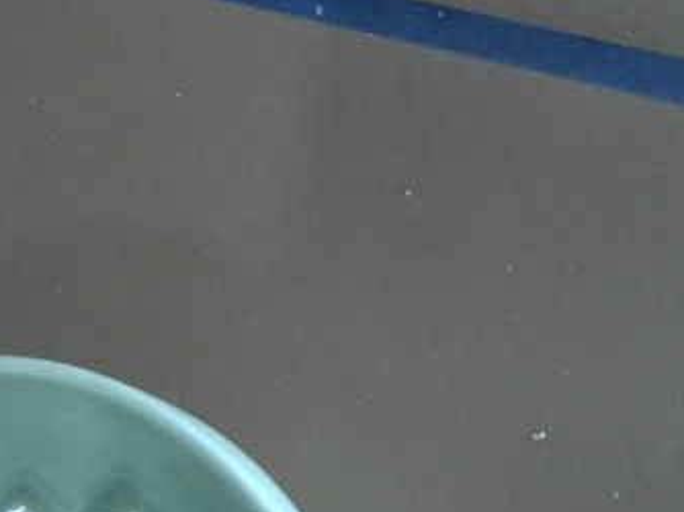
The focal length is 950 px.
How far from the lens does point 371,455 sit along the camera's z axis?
21.4 centimetres

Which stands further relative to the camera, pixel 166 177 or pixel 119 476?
pixel 166 177

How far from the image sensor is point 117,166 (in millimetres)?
223

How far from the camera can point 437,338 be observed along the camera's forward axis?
0.705 ft

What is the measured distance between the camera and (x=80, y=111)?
8.85 inches

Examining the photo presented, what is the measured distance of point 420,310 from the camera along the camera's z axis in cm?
21.6

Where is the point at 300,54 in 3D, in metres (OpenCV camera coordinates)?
(-0.010, -0.047, 0.222)

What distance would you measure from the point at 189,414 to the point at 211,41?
0.288 feet

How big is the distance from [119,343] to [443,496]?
82mm

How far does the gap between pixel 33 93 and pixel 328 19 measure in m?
0.07

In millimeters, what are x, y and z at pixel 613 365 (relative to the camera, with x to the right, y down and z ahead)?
(59, 24, 212)

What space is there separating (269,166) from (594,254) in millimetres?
76

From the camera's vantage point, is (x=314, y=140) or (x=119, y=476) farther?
(x=314, y=140)

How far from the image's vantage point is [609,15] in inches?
8.51

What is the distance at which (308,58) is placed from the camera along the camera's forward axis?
22.1 cm

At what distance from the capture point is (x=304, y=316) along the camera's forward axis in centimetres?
21.8

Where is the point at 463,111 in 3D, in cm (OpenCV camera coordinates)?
(2.8, -3.3, 21.8)

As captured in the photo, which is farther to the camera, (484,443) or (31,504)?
(484,443)

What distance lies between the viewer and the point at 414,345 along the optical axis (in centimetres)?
21.5

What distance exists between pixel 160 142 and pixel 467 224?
0.244ft
